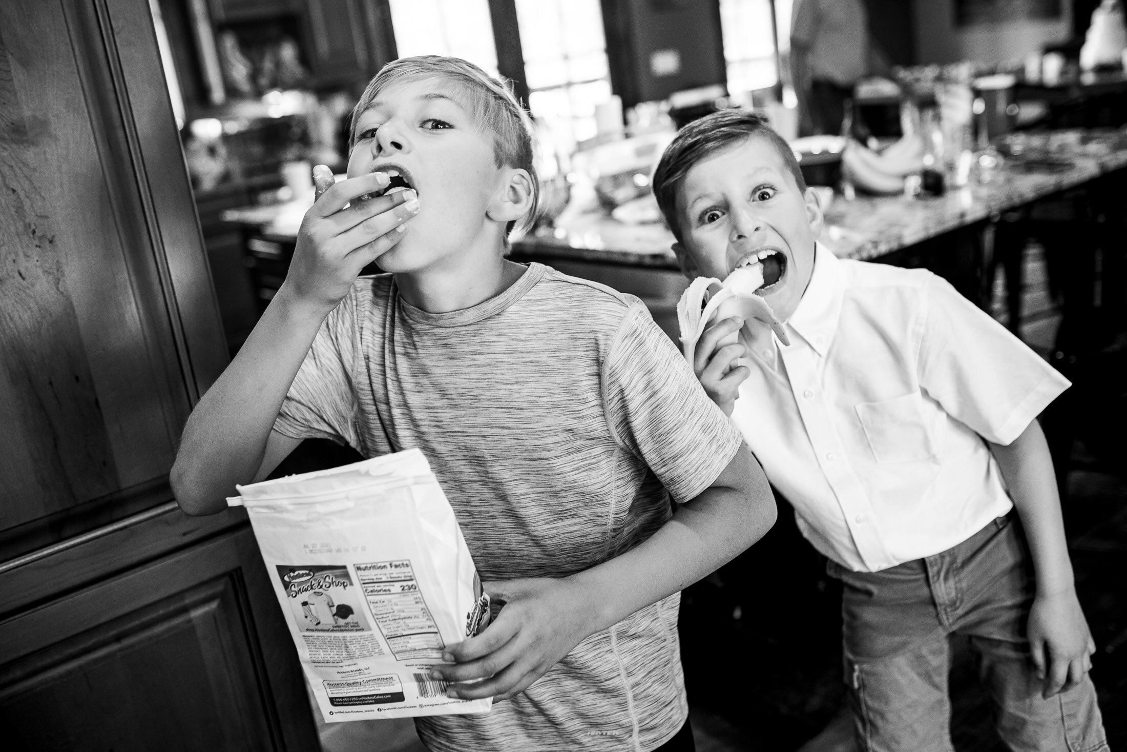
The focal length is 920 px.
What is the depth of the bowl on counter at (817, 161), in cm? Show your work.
Edge pixels: (789, 142), (846, 142)
Physical size ≈ 17.1 cm
Size in pixels = 846 - 789 = 57 px
Distance from the camera = focal length × physical size / size in pixels = 920 × 17.1 / 57 = 276.0 cm
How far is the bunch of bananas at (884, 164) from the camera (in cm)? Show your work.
Edge pixels: (842, 163), (923, 163)
Physical size ≈ 23.1 cm
Size in pixels = 923 - 842 = 81 px
Distance from the camera = focal length × physical size / size in pixels = 920 × 23.1 / 81 = 262.4 cm
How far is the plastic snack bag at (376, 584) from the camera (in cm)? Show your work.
Edge pixels: (326, 468), (437, 715)
Physical size ≈ 23.6 cm
Size in pixels = √((437 - 326)² + (715 - 468)²) = 271 px
Distance from the camera = focal length × physical size / size in pixels = 920 × 23.6 / 271 = 80.1 cm
